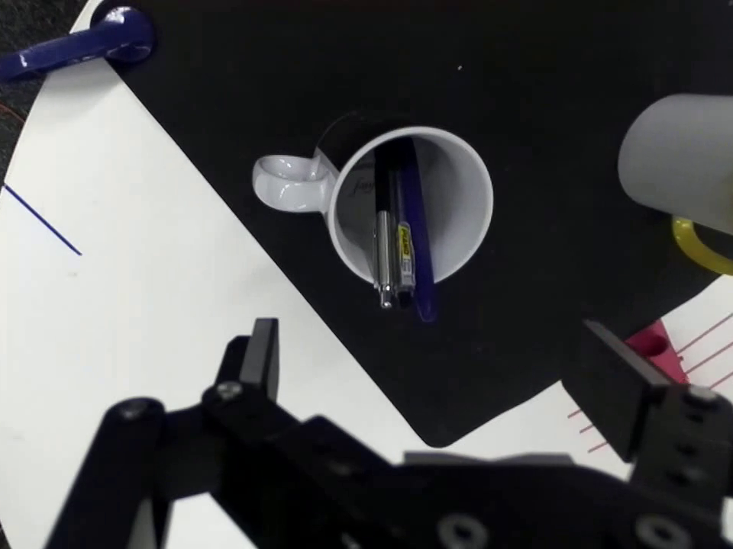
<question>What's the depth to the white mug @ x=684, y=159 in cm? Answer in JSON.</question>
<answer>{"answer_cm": 34.6}</answer>
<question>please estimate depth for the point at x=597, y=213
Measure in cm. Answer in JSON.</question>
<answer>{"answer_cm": 41.5}</answer>
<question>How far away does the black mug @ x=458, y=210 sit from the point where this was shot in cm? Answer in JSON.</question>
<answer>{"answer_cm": 31.7}</answer>
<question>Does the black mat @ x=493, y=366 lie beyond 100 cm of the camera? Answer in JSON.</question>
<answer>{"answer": false}</answer>
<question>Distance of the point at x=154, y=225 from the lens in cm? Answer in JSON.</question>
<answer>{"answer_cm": 34.9}</answer>
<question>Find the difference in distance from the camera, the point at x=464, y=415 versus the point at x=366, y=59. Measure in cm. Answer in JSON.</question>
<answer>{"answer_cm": 13.4}</answer>
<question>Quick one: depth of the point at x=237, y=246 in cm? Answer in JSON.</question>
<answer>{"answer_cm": 36.8}</answer>
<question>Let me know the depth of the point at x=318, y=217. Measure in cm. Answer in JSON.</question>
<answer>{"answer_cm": 37.2}</answer>
